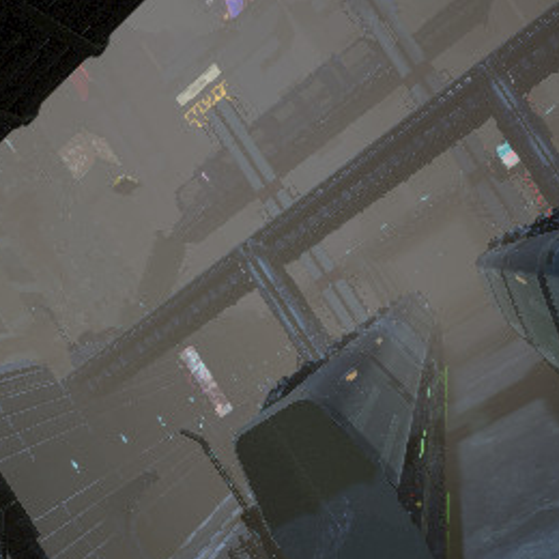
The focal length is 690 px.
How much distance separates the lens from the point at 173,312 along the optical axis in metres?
37.9

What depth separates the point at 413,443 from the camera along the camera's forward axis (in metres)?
18.4

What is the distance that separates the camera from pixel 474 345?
55002mm

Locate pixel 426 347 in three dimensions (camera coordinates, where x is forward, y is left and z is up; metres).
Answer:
(37.69, -7.71, -3.98)

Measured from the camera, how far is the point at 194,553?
33.1m

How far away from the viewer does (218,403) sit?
57.3 metres

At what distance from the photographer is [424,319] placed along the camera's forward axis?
53571 mm

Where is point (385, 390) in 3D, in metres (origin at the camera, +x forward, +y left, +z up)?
(21.21, -3.19, -3.56)

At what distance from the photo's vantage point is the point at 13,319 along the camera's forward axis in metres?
72.3

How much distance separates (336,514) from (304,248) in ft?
80.9

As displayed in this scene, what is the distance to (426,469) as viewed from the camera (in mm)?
17956

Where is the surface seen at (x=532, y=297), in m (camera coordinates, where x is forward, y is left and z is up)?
(18.62, -6.37, -0.69)

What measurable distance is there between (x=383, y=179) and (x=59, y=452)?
21450 mm

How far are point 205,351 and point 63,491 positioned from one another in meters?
29.1

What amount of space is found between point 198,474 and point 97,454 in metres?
10.3

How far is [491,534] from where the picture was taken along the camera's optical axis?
17.6m
